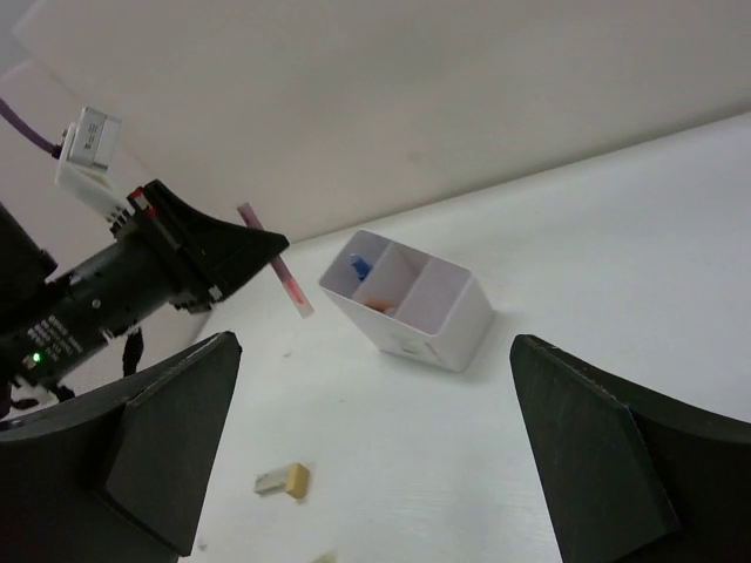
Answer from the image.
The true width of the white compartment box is 13.1 cm.
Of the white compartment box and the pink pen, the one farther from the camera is the white compartment box.
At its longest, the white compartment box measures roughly 19.7 cm.
